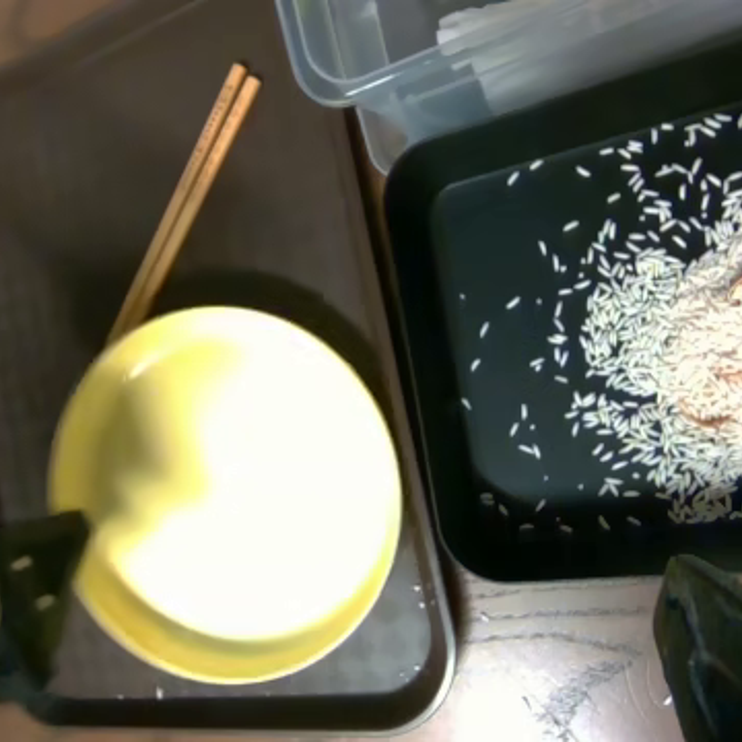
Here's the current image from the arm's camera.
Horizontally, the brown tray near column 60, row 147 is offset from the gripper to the left.
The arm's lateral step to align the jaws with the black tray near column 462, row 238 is 67 mm right.
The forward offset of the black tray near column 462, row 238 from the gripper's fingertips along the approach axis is 242 mm.
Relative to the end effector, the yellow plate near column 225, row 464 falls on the left.
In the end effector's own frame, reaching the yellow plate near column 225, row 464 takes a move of 51 mm left, 128 mm down and 237 mm forward.
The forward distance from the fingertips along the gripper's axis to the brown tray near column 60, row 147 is 363 mm.
